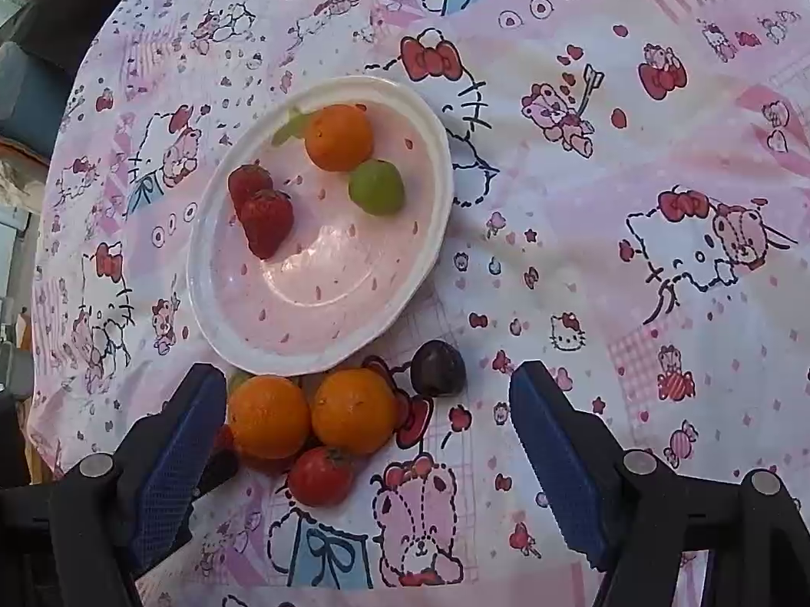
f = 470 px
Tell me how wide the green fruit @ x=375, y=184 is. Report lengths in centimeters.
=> Probably around 3.2 cm.
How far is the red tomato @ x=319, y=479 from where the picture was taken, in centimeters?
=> Somewhere near 19.8 cm.
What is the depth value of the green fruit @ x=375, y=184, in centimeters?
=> Roughly 26.1 cm.
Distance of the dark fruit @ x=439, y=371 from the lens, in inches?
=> Close to 8.2 in.
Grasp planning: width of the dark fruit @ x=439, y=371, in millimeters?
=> Looks like 25 mm.
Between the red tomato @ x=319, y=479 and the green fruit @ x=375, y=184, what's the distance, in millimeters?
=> Somewhere around 157 mm.
